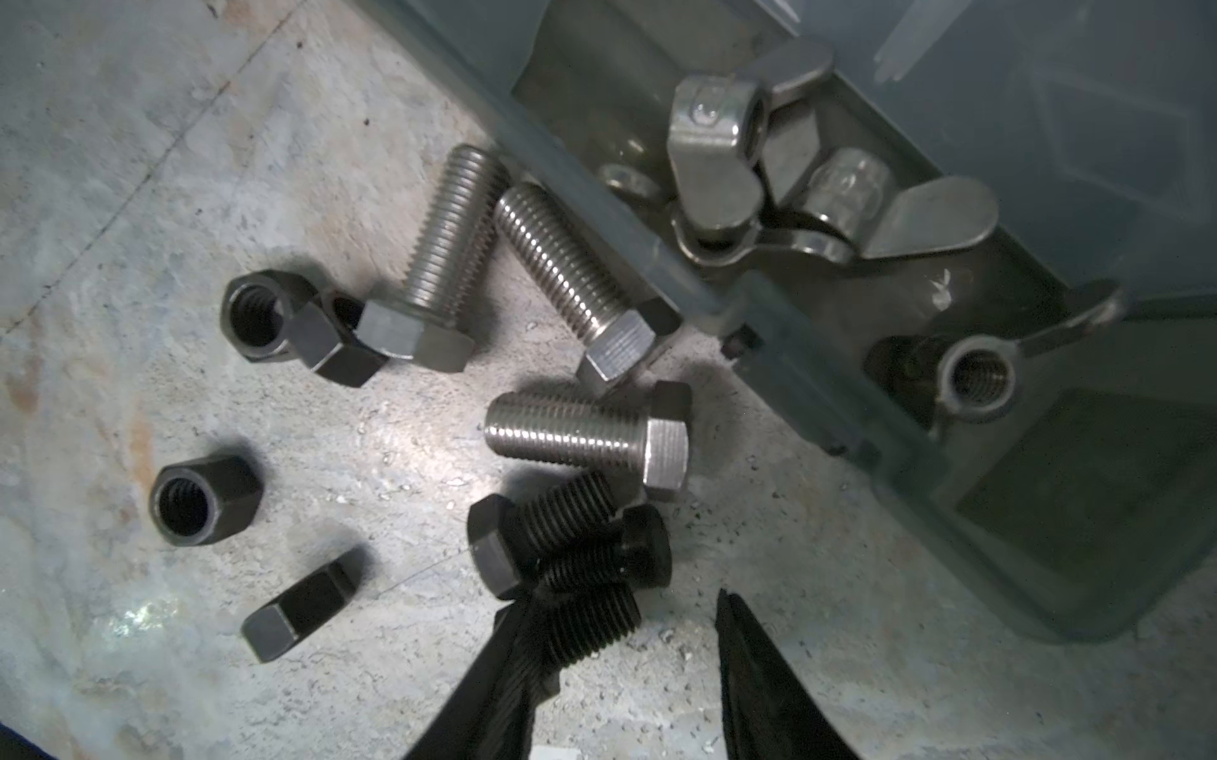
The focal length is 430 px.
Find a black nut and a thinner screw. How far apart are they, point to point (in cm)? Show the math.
Black nut: at (205, 497), depth: about 11.8 cm
Thinner screw: at (454, 246), depth: about 10.0 cm
Difference in the image plane: about 9.7 cm
Depth difference = 11.8 - 10.0 = 1.8 cm
Distance = sqrt(difference in the image plane^2 + depth difference^2) = sqrt(9.7^2 + 1.8^2) = 9.9 cm
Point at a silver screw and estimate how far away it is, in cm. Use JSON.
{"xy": [542, 429], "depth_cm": 10.1}
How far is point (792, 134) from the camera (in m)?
0.099
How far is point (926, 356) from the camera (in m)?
0.095
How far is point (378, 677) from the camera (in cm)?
12.3
